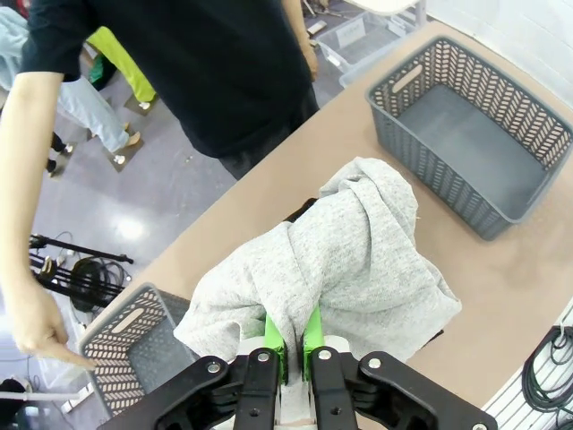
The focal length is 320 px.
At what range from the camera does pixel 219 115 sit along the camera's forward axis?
24.22 inches

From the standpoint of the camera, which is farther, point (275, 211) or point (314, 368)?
point (275, 211)

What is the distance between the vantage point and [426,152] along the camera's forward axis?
434 mm

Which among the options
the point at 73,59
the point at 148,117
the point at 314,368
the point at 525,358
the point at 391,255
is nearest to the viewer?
the point at 314,368

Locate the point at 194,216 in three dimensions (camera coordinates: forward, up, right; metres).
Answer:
(1.724, -0.003, -0.500)

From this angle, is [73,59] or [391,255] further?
[73,59]

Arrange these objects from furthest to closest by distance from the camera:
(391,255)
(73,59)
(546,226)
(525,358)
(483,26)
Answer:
(483,26)
(546,226)
(525,358)
(73,59)
(391,255)

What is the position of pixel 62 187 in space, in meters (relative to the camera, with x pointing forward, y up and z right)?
(2.250, 0.236, -1.875)

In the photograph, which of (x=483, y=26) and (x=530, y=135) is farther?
(x=483, y=26)

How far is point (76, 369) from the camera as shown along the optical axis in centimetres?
151.6

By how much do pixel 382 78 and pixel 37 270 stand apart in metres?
1.459

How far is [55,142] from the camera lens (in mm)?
2246

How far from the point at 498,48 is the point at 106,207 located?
8.830 feet

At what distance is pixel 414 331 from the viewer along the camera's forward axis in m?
0.157

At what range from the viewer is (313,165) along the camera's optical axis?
59.7 cm

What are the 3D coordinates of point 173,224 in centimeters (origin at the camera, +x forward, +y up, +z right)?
(175.1, -4.8, -63.7)

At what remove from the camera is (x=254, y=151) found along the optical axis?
74.1cm

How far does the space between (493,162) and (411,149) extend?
179 mm

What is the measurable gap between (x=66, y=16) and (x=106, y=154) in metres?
2.196

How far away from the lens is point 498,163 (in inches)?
19.24

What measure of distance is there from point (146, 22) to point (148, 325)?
524 mm

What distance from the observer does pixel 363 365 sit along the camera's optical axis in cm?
8.8

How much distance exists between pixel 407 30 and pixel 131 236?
2.111 m
